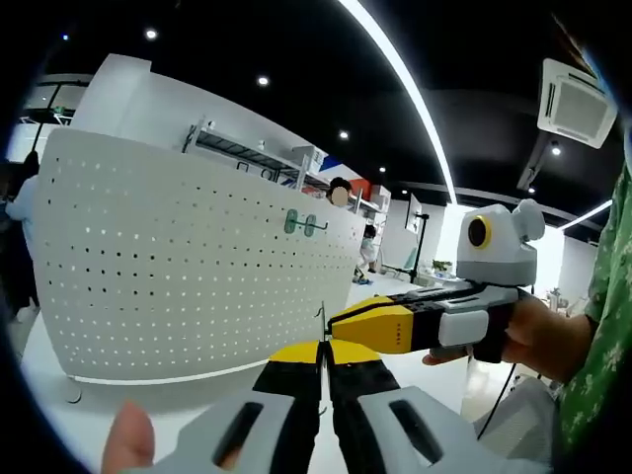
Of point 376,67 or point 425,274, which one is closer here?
point 376,67

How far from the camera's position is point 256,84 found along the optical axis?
7.240 ft

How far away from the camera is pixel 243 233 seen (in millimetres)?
312

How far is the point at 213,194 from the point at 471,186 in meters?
5.394

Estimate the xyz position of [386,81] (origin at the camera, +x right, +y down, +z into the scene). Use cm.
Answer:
(78.3, -192.9, 187.4)

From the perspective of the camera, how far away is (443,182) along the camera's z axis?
14.151 ft

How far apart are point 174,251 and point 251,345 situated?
0.240 metres

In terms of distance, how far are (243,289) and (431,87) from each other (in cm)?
274.8

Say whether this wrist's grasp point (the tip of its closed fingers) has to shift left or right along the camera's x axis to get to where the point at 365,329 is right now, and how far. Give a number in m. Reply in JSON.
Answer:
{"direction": "right", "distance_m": 0.028}

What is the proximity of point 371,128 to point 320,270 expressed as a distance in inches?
133.72

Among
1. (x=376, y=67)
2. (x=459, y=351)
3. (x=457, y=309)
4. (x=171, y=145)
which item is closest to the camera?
(x=457, y=309)

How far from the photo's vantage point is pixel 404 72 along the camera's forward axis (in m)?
1.251

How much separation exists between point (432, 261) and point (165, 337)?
4416mm

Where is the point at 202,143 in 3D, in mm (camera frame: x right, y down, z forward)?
(-1407, -1167, 1993)

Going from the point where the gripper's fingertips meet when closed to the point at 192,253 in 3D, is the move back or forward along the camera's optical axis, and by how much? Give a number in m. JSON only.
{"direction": "forward", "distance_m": 0.130}

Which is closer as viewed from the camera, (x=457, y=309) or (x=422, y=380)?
(x=457, y=309)

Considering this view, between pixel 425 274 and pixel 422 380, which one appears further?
pixel 425 274

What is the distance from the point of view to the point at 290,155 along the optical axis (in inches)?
121.96

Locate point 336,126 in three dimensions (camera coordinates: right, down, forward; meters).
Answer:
(0.257, -1.995, 3.232)

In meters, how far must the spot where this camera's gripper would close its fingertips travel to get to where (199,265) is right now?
0.226

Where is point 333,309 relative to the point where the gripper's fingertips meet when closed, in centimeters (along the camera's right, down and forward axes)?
(3.5, 13.5, 42.9)

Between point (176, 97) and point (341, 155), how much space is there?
339.5 cm

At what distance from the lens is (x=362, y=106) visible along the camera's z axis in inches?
99.61

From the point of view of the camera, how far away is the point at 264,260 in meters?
0.353

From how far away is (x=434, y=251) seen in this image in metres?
4.779

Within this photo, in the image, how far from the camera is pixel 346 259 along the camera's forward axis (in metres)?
0.546

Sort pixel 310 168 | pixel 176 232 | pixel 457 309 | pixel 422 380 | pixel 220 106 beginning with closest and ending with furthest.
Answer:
pixel 457 309
pixel 176 232
pixel 422 380
pixel 220 106
pixel 310 168
